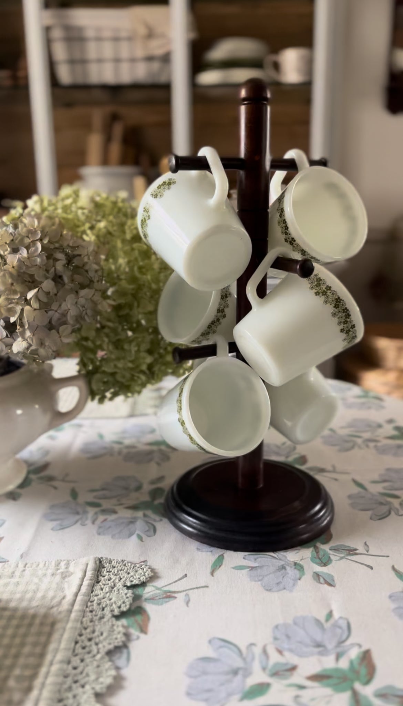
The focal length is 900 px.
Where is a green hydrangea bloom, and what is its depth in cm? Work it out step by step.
Position in the image: (127, 294)
Opposite edges: (92, 193), (138, 392)
Size in pixels = sqrt((138 - 92)^2 + (392 - 193)^2) = 204 px
Real size ≈ 19.2 cm
Depth = focal length * real size / size in pixels = 900 * 19.2 / 204 = 84.7 cm
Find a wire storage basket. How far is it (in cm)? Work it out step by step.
Position in the image: (110, 44)
Opposite edges: (49, 43), (190, 37)
Size in pixels = sqrt((190 - 49)^2 + (43 - 37)^2) = 141 px
Real size ≈ 30.0 cm
Depth = focal length * real size / size in pixels = 900 * 30.0 / 141 = 191.5 cm
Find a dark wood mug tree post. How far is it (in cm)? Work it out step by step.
Position in the image: (250, 478)
Opposite edges: (250, 548), (253, 79)
Size in pixels = sqrt((253 - 250)^2 + (548 - 79)^2) = 469 px
Real size ≈ 38.4 cm
Depth = focal length * real size / size in pixels = 900 * 38.4 / 469 = 73.7 cm
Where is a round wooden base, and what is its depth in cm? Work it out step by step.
Position in the image: (248, 510)
Opposite edges: (165, 502), (333, 512)
Size in pixels = sqrt((333 - 165)^2 + (512 - 502)^2) = 168 px
Real size ≈ 14.0 cm
Depth = focal length * real size / size in pixels = 900 * 14.0 / 168 = 75.0 cm
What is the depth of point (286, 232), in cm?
70.5
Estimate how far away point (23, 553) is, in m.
0.72
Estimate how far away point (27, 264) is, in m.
0.73
